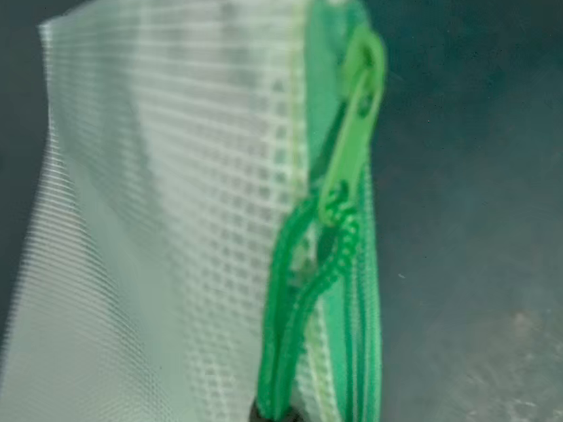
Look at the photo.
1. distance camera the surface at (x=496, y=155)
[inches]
Looks like 7.5 inches.
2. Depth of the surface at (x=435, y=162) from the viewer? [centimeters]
Depth: 19.9 centimeters.
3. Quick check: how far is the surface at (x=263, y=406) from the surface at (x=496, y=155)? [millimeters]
My estimate is 147 millimeters.
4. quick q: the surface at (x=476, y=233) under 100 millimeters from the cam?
no
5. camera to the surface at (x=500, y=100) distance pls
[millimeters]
It's 193 millimeters away.
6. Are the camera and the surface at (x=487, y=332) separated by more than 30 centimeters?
no
